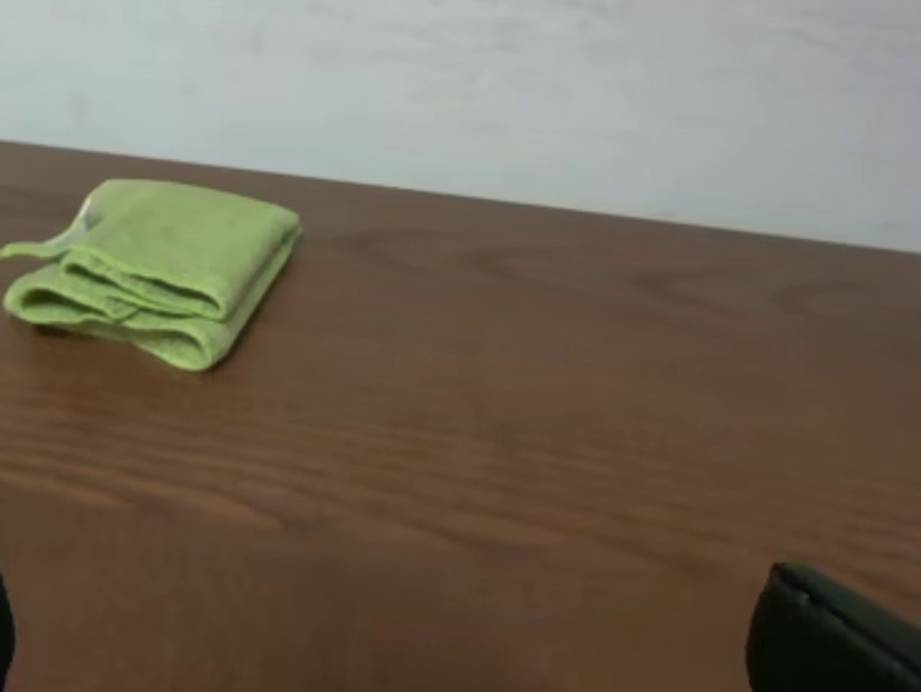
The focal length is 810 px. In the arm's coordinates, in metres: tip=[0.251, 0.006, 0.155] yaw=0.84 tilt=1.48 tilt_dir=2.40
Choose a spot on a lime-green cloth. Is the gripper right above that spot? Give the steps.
Lime-green cloth: at (165, 260)
Where the gripper would land: below the image
Offset right in the image ≈ -0.095 m
Offset up in the image ≈ 0.305 m
Image right, in the arm's axes = (cos(yaw), sin(yaw)) = (cos(0.84), sin(0.84)) = (0.667, 0.745)
Image up, in the arm's axes = (-sin(yaw), cos(yaw)) = (-0.745, 0.667)
Move = offset right · image right + offset up · image up = -0.095 · (0.667, 0.745) + 0.305 · (-0.745, 0.667) = (-0.291, 0.133) m
Target = tip + move = (0.251, 0.006) + (-0.291, 0.133) = (-0.040, 0.139) m
Distance to move = √((-0.291)² + 0.133²) = 0.320 m
Lined up (within 0.02 m)? 0.320 ≥ 0.02, so no
